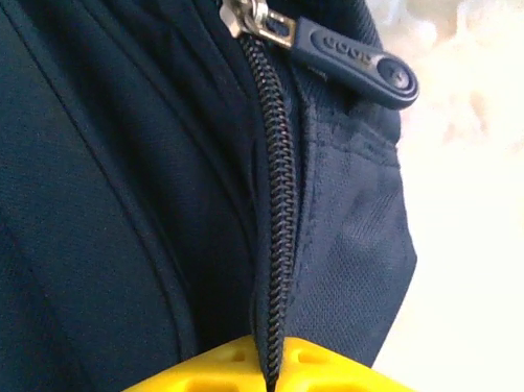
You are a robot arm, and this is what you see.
**Depth ordering question: the spot at pixel x=424, y=55 in front of the big navy-blue fabric backpack seen at x=87, y=165 relative to the camera? Return JSON.**
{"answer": false}

**What's the depth to the spot at pixel x=458, y=116? Measure in meters. Return JSON.**
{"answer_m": 0.17}

**Could you tell me how far apart the big navy-blue fabric backpack seen at x=87, y=165 and the spot at pixel x=458, y=116 really are? Measure in meters. Return JSON.**
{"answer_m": 0.14}

